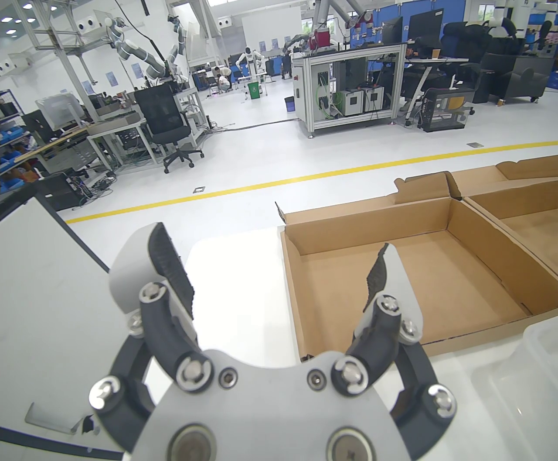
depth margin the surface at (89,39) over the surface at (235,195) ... 2 feet.
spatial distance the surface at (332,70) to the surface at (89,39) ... 12 feet.
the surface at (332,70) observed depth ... 9 feet.
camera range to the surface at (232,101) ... 18 feet.
